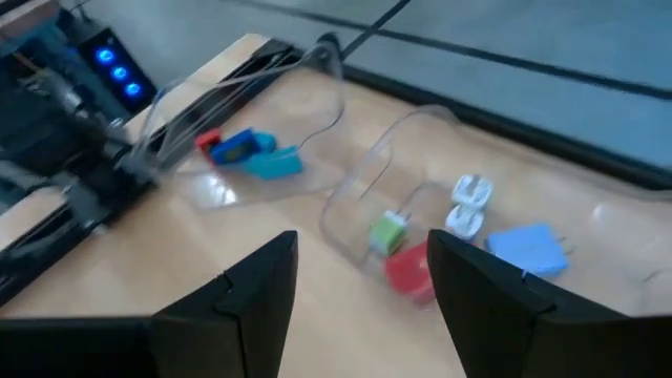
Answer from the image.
Determine the left-right offset of the red block at (406,269) from the fingertips. (Unit: mm) No need to be exact. Leave out the unit. Positive means right.
=> 58
From the camera's perspective on the wrist, up or down to point at the red block at (406,269)?
=> down
How far away from the viewer does the red block at (406,269) sit, in mm? No need to be exact. Leave out the unit.
=> 323
